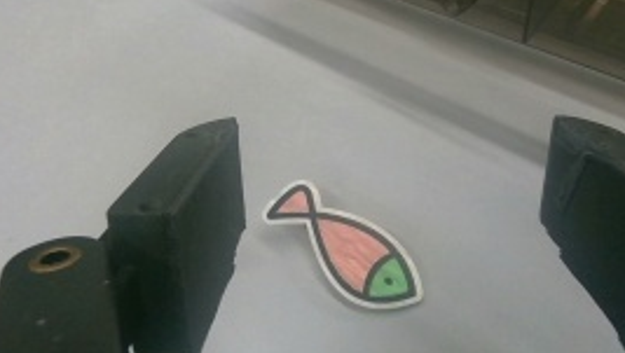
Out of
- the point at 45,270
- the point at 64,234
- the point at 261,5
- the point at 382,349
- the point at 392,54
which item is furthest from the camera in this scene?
the point at 261,5

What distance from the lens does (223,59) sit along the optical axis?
241 millimetres

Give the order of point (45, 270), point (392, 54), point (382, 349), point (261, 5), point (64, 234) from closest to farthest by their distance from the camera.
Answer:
point (45, 270) < point (382, 349) < point (64, 234) < point (392, 54) < point (261, 5)

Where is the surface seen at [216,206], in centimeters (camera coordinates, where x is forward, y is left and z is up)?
(8.8, 1.6, -0.5)

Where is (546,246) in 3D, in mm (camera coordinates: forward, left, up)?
(160, -76, -23)

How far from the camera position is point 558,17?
0.503ft

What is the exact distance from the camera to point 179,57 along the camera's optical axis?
0.246m

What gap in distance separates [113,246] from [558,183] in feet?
0.247

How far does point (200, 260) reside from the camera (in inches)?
3.15

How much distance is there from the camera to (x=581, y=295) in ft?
0.487

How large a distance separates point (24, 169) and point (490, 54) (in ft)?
0.658

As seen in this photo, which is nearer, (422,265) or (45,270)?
(45,270)

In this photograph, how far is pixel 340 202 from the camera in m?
0.182

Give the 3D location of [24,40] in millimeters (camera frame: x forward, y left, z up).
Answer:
(271, 147, 70)

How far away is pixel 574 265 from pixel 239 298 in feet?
0.349

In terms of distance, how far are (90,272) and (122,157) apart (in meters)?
0.150

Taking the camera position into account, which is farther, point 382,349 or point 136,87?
point 136,87

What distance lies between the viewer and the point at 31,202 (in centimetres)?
20.1

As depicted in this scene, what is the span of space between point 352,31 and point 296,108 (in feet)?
0.184

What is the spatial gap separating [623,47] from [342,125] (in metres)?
0.103

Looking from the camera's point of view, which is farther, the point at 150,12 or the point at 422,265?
the point at 150,12

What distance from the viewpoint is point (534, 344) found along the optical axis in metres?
0.142

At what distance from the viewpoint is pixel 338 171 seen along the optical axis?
0.626ft
